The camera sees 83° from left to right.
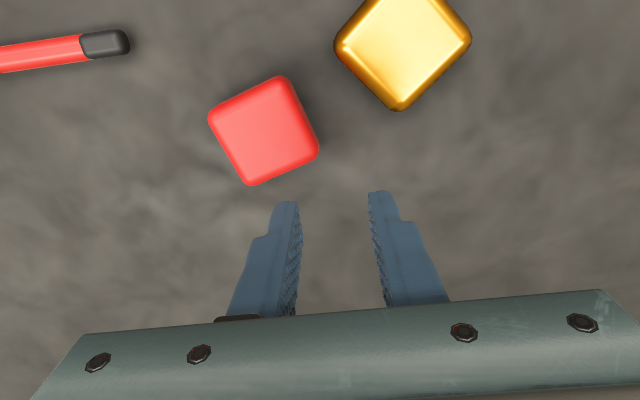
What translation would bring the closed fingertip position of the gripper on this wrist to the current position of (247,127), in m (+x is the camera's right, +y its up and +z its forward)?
(-0.042, 0.042, 0.013)

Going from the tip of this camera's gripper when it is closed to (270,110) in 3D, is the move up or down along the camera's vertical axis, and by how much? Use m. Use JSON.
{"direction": "up", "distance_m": 0.050}

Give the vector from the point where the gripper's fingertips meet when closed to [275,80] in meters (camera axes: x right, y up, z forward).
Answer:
(-0.027, 0.063, 0.007)

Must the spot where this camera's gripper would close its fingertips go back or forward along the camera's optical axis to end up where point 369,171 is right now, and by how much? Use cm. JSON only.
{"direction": "forward", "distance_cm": 4.6}

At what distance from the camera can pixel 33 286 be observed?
0.251 meters

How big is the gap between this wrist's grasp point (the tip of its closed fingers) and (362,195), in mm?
56

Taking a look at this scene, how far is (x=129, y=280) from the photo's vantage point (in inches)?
9.72

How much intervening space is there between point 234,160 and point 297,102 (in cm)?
4.3

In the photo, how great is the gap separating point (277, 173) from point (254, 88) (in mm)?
43

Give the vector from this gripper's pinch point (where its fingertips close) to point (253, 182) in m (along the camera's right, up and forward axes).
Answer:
(-0.041, 0.016, 0.027)

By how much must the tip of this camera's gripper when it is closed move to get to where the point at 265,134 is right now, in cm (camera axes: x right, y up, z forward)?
(-3.3, 3.9, 1.5)

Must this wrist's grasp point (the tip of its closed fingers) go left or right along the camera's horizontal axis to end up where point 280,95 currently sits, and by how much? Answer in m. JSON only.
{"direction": "left", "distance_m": 0.025}

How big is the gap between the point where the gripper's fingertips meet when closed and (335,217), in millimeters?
59

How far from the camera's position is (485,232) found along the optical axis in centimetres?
22.5

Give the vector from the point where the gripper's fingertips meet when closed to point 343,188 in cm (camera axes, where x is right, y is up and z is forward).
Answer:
(0.7, 1.4, 5.0)

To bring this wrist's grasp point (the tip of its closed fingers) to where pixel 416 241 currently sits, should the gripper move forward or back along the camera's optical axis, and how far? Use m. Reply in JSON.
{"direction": "back", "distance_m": 0.046}

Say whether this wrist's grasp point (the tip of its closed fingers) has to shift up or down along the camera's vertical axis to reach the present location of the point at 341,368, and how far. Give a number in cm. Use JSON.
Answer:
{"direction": "down", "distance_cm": 2.2}

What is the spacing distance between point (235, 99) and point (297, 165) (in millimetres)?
44

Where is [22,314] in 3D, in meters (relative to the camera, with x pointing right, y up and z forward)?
(-0.215, -0.083, 0.262)

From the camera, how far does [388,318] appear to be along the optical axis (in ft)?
0.237
